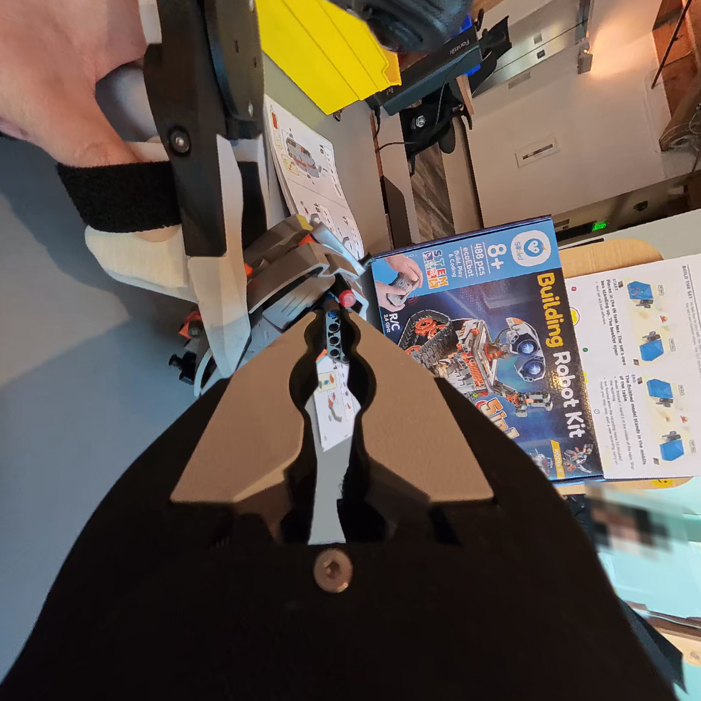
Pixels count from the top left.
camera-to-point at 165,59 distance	3.5 inches.
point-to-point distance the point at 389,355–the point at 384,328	12.7 inches.
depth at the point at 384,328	16.8 inches.
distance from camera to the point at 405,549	2.1 inches.
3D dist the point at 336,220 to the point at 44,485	13.2 inches.
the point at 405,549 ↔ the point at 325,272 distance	4.9 inches.
